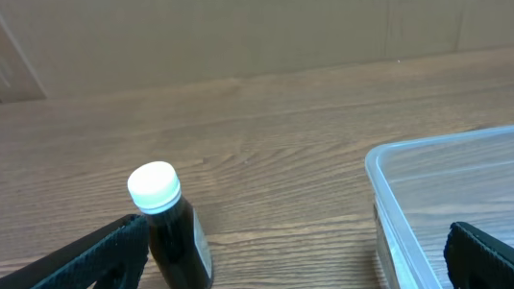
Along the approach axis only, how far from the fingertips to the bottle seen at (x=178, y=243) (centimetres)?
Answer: roughly 8.1 centimetres
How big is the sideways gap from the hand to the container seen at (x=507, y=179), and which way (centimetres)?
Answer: right: 18.2 centimetres
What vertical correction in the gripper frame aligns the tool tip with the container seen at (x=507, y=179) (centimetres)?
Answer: down: 8.8 centimetres
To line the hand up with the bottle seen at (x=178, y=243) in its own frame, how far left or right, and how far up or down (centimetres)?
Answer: left: 7.9 centimetres, down: 9.2 centimetres
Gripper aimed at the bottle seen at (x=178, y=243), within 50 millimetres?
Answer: no
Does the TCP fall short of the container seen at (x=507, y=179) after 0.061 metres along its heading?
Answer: yes
